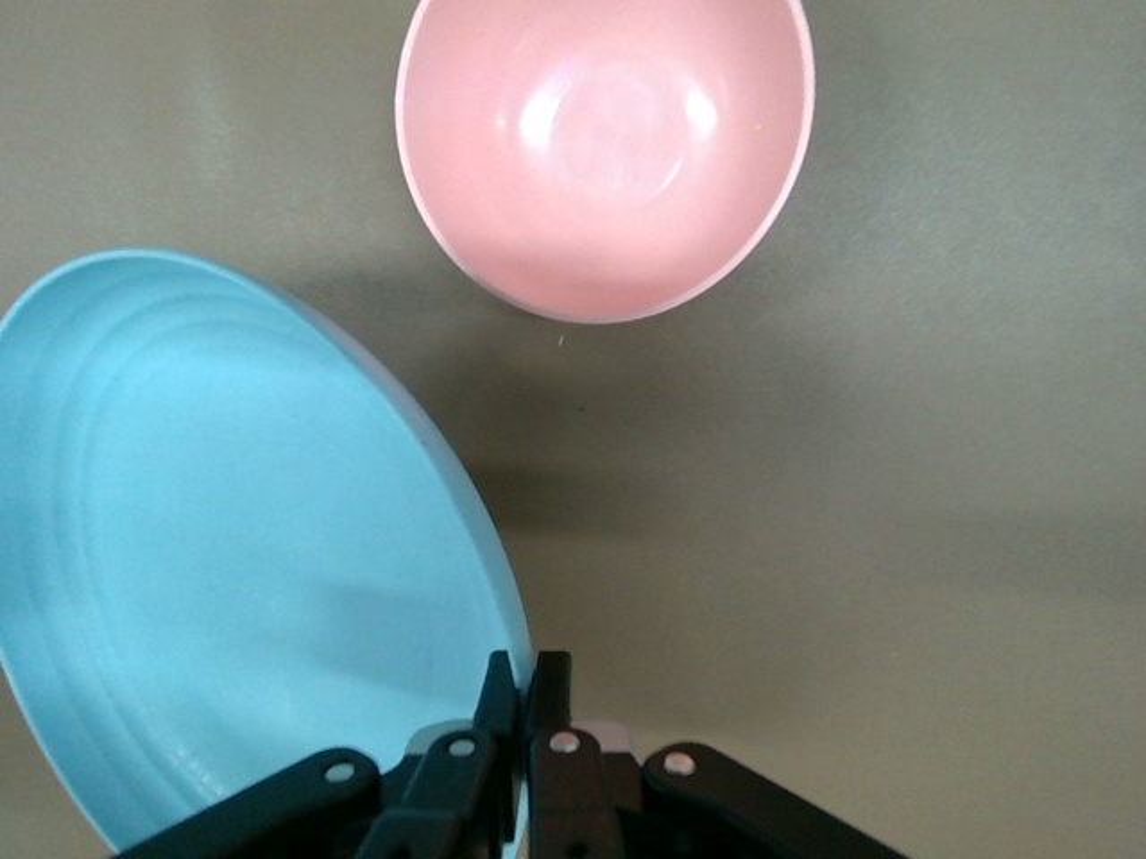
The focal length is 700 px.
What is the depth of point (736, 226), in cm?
23.6
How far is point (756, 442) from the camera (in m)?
0.290
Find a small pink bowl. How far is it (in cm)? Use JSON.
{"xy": [607, 151], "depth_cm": 26.9}
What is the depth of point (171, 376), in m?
0.193
